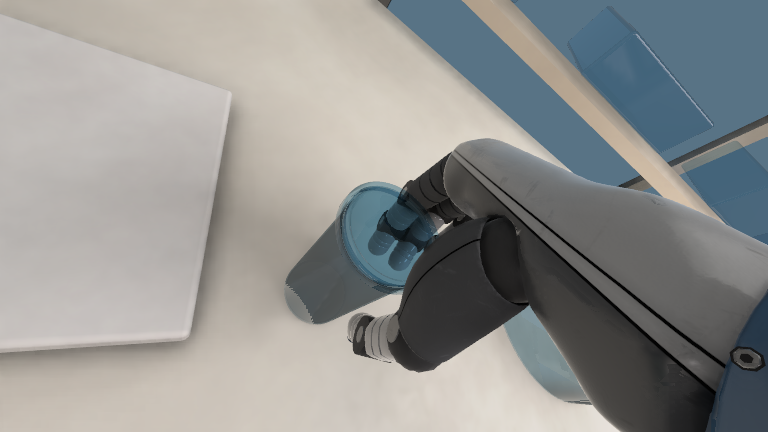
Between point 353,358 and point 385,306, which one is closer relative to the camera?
point 353,358

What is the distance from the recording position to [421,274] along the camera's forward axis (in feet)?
0.38

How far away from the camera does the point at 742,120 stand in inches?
34.31

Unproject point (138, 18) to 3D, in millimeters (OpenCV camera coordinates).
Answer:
(-270, -217, 310)

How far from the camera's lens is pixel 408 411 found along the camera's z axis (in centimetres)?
27.0

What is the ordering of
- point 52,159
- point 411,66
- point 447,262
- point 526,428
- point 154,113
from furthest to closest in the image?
point 411,66 > point 526,428 > point 154,113 > point 52,159 > point 447,262

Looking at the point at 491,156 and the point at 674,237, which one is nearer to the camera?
the point at 674,237

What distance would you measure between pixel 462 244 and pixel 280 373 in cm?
20.5

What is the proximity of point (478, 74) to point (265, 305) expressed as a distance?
1.01 m

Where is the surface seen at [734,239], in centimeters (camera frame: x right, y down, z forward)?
(7.7, 0.5, 6.2)

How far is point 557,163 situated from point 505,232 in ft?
2.96

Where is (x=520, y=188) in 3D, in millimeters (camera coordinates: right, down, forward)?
(49, -10, 101)

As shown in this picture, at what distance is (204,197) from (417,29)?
3.091 ft

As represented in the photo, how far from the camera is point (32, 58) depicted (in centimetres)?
21.8

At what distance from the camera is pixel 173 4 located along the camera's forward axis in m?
0.34

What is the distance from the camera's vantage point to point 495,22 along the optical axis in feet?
1.99

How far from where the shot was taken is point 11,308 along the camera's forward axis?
0.16 metres

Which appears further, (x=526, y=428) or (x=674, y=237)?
(x=526, y=428)

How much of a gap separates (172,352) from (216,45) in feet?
1.15

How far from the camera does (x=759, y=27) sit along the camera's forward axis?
2.365ft

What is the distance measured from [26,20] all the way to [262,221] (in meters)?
0.27

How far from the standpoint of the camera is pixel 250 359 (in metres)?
0.22

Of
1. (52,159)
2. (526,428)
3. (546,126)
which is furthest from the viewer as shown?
(546,126)
